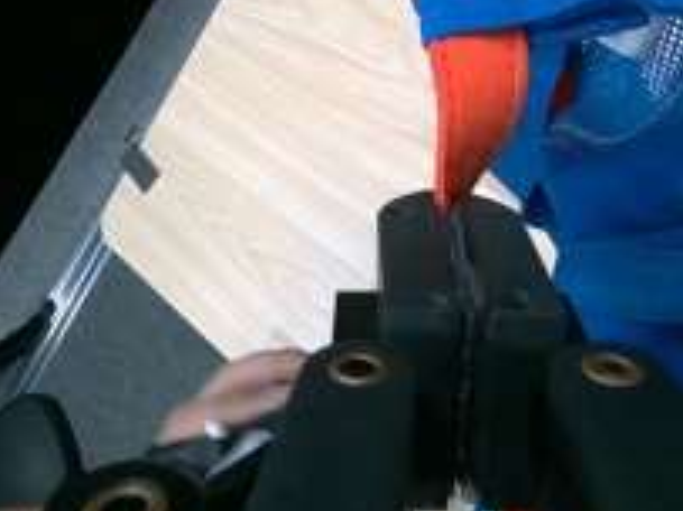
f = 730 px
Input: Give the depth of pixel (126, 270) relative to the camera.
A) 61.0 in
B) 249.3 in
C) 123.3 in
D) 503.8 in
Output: A
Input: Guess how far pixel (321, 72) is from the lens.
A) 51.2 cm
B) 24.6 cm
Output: A
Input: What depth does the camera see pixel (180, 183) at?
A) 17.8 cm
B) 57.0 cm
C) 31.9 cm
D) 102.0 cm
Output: B
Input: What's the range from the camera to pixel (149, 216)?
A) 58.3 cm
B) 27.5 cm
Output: A
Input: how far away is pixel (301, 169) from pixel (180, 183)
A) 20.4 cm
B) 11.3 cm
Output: B
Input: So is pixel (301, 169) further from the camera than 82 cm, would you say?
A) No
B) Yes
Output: A
